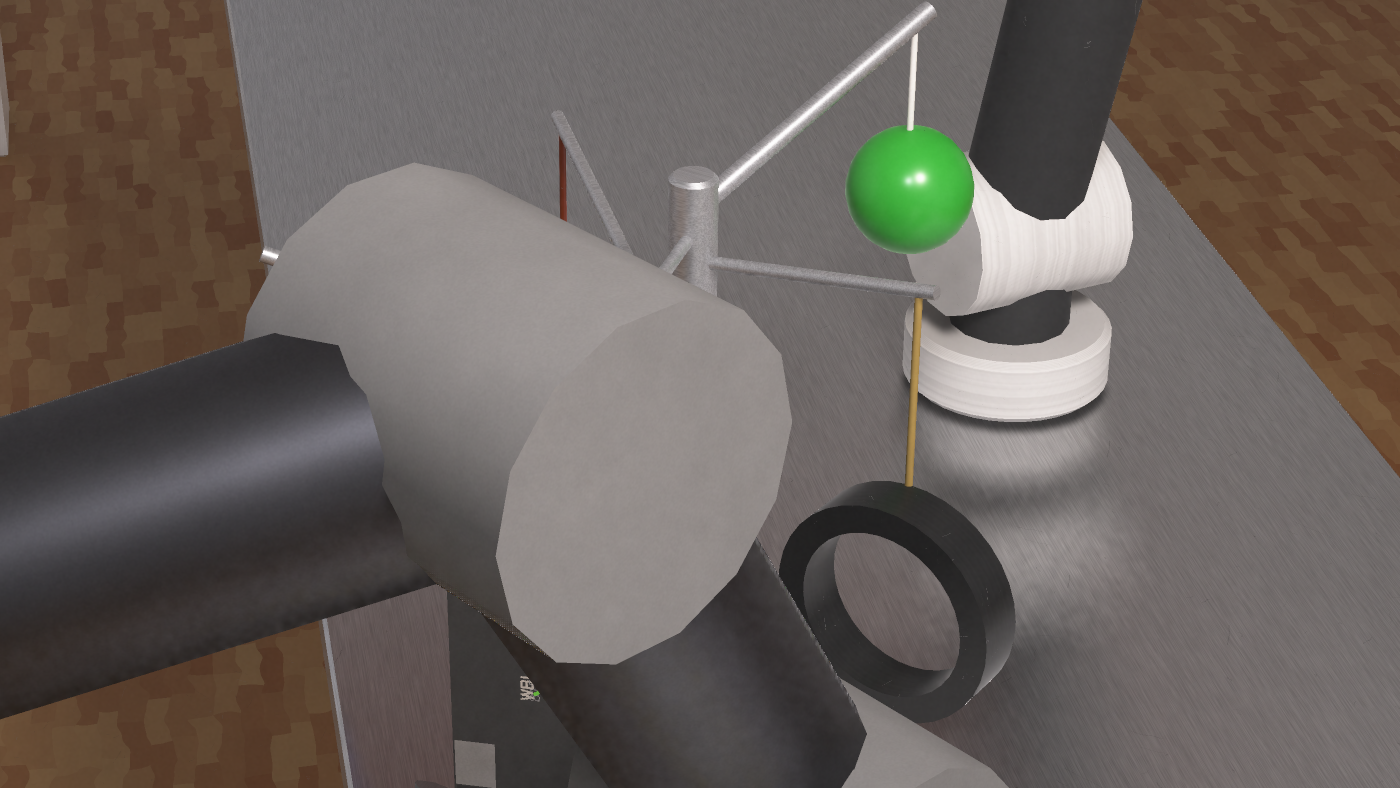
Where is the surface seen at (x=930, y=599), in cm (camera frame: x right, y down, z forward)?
(10.7, 9.6, 133.2)

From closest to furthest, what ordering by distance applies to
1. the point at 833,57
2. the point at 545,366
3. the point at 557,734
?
1. the point at 545,366
2. the point at 557,734
3. the point at 833,57

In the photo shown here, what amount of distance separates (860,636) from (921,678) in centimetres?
3.5

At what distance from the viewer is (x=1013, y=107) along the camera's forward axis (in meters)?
1.397

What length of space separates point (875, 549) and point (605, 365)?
0.720 metres

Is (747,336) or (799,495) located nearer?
(747,336)

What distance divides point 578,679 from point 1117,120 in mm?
2838

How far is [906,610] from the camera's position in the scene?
1.323 meters

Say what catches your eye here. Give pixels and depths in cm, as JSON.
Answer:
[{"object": "ball", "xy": [909, 189], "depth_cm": 123.1}]

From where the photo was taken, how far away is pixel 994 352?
1470 millimetres

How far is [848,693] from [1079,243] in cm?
63.7

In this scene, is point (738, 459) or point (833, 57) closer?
point (738, 459)

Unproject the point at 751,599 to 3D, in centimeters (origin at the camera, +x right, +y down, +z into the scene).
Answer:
(1.4, 5.5, 76.2)

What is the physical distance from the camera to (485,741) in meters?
1.021

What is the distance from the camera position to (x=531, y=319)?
0.670 meters

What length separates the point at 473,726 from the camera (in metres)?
1.019

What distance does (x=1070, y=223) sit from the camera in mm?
1444

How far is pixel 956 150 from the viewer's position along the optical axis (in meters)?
1.246
